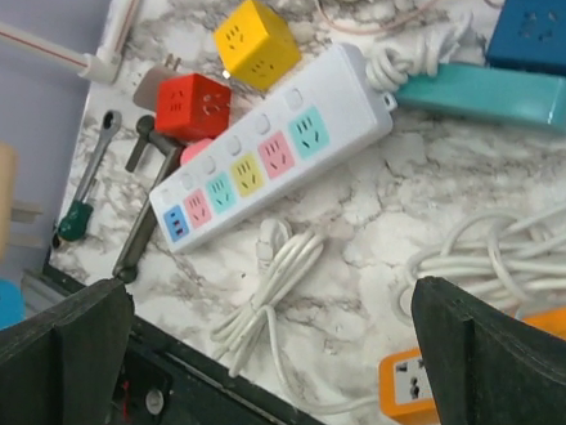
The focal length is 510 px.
Would the blue cube at x=555, y=18 be too far away for the gripper fingertips to reach if they can move at most 0.7 m in a straight line?
No.

So, are my fingers currently left of the orange power strip?
Yes.

With the blue cube at x=555, y=18 as the fixed target, is the orange power strip moved down or up in the image?
Up.

